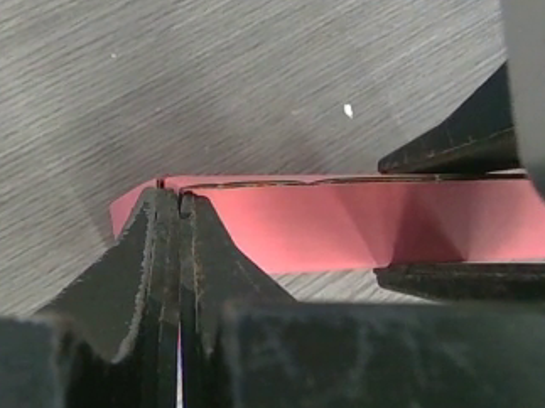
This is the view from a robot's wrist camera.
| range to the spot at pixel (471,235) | 7.4 inches |
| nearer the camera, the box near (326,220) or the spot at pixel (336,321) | the spot at pixel (336,321) |
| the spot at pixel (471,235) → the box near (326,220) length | 1.7 inches |
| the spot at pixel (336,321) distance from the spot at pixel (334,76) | 9.4 inches |
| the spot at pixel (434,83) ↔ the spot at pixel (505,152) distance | 5.5 inches |
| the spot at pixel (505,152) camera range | 6.0 inches |
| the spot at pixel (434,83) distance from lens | 11.2 inches |
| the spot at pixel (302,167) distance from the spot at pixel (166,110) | 2.3 inches |
